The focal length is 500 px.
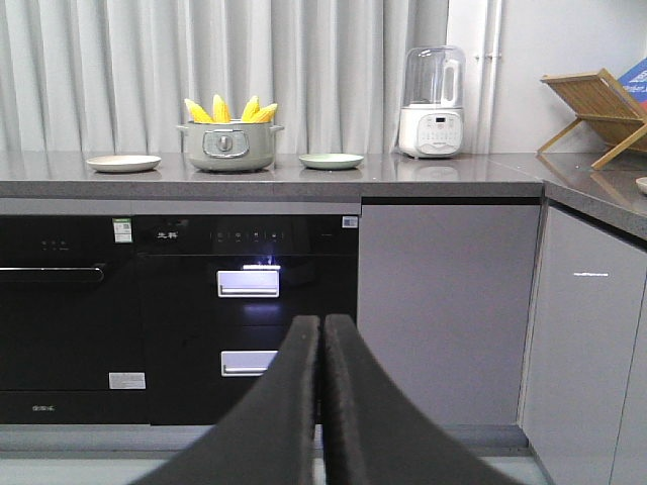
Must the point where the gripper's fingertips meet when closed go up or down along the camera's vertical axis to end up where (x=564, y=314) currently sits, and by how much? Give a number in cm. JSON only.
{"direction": "down", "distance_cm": 18.1}

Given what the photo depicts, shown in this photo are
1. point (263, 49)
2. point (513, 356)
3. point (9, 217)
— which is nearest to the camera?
point (9, 217)

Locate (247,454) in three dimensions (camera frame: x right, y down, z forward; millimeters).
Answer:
(-10, 29, 64)

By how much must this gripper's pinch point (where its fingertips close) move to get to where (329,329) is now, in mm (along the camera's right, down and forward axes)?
(1, -8, -13)

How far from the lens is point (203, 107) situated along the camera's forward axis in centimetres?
186.2

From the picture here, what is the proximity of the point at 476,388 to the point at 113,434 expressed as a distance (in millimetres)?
1062

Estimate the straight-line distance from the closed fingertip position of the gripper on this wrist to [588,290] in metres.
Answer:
1.13

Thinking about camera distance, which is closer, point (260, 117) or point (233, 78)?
point (260, 117)

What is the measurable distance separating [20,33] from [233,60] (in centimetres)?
76.0

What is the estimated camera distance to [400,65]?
1816mm

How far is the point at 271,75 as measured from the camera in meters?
1.82

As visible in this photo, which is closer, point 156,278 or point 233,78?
point 156,278

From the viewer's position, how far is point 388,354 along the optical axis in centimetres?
141.4

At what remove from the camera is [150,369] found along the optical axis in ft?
4.65

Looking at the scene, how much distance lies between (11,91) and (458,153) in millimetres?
1685

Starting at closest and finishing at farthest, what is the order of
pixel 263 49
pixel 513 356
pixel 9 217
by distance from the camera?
pixel 9 217, pixel 513 356, pixel 263 49

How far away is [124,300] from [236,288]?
0.988ft

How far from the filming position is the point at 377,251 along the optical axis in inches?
52.49

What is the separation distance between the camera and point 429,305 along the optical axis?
4.511 feet

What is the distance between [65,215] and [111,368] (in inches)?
17.58

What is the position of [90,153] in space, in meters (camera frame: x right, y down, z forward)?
(-0.860, -0.269, 1.841)

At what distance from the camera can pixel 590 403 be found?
109.3 cm

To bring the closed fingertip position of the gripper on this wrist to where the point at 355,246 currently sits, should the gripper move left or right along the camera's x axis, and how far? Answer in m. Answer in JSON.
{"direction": "right", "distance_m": 0.080}

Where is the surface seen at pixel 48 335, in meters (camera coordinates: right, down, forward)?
(-0.757, 0.299, 1.374)

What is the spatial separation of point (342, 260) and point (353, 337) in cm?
124.1

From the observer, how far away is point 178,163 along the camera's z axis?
1603 millimetres
